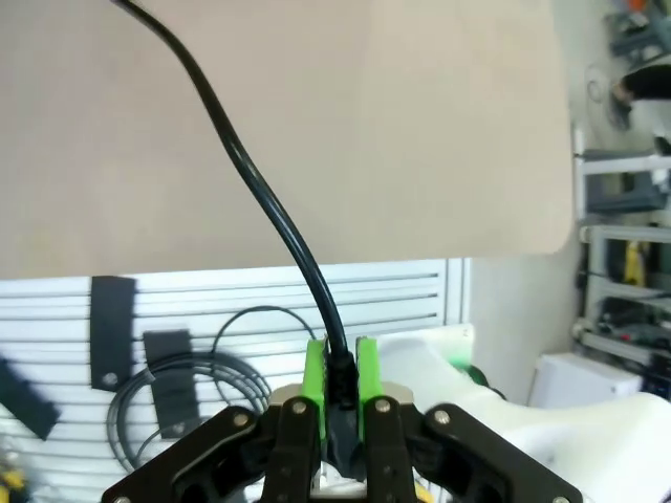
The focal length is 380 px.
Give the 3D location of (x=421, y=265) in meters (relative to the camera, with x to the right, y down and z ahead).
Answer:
(0.121, 0.008, 0.533)

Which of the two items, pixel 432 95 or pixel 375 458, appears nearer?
pixel 375 458

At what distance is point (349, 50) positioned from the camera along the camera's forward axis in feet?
1.052

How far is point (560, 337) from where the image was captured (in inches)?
66.61

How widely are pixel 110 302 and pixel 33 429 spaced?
23.7cm

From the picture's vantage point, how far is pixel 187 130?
0.286 metres

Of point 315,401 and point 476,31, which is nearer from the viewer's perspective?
point 315,401

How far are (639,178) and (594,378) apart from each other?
963 millimetres

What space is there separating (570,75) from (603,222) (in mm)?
827

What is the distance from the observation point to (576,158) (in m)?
1.634

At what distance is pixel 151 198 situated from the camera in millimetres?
282

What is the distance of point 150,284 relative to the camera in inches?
16.36

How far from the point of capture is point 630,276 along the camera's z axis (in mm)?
1490

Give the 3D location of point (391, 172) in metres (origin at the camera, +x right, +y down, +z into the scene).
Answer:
(0.051, -0.081, 0.345)

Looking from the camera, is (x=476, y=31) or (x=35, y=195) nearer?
(x=35, y=195)

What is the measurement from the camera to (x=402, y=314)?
1.736ft

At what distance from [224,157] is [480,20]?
1.100 feet

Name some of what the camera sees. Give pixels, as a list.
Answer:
- cord (253, 178)
